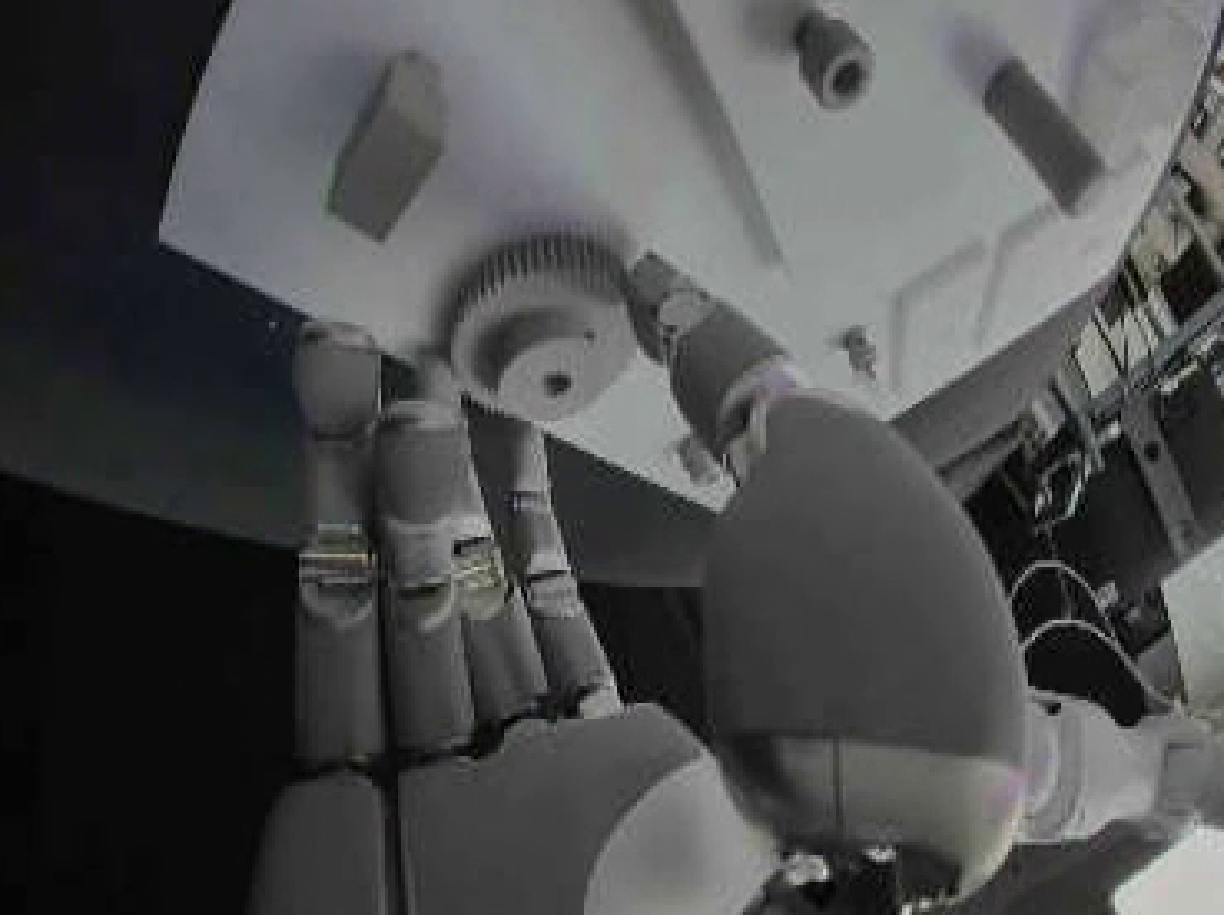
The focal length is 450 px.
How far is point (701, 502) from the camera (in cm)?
32.9
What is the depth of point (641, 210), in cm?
11.4
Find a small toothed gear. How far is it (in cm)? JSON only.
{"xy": [539, 329], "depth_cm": 11.3}
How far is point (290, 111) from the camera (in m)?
0.064
